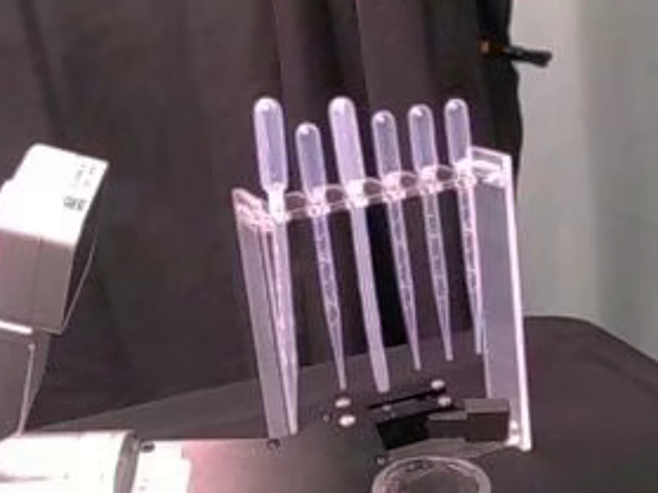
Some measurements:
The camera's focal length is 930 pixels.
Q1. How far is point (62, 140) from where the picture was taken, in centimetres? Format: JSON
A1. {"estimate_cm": 122.8}

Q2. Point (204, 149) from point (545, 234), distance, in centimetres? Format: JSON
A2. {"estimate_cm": 58.6}

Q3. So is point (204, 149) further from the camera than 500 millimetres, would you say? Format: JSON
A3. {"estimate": true}

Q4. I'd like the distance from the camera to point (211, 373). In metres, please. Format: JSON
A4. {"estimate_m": 1.329}

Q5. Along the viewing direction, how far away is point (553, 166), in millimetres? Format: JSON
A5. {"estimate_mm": 1423}

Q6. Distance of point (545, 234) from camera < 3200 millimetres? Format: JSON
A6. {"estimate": true}

